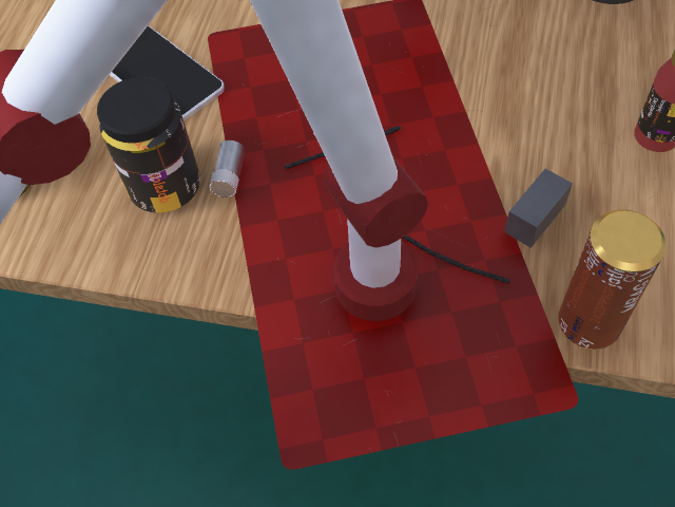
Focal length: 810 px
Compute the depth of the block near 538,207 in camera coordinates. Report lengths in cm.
roughly 72 centimeters
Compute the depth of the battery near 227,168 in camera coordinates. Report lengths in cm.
roughly 77 centimeters
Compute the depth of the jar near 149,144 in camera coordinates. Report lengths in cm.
roughly 69 centimeters
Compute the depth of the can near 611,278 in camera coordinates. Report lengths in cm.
roughly 58 centimeters
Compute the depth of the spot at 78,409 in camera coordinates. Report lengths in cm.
roughly 164 centimeters
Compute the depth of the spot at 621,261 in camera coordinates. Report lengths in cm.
roughly 57 centimeters
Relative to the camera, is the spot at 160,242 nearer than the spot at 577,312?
nope
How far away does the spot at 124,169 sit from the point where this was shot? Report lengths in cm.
roughly 72 centimeters
